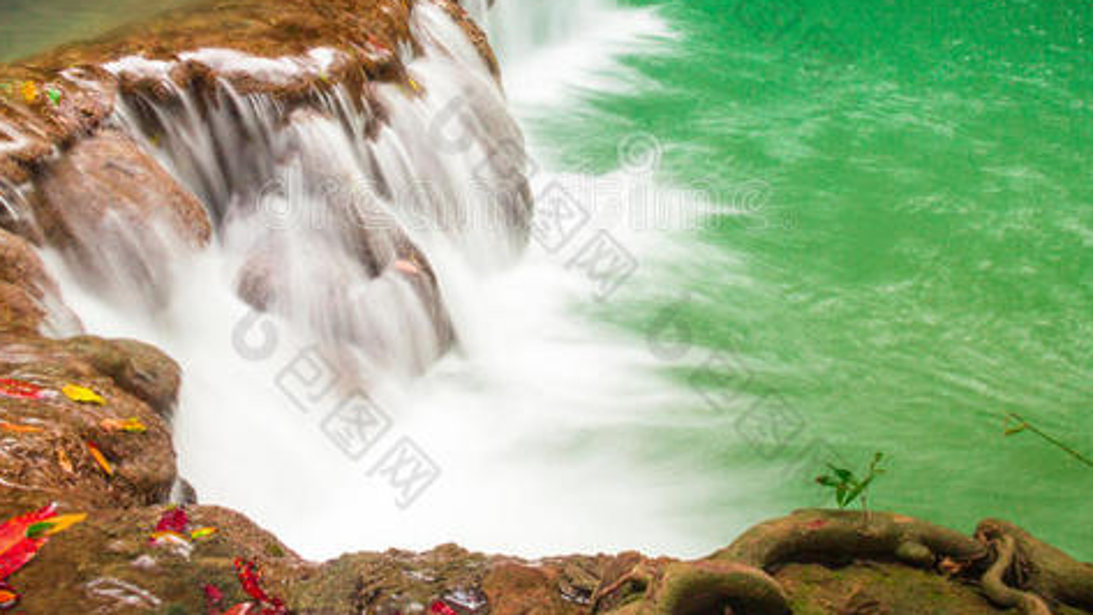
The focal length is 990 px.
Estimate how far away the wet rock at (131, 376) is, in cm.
273.4
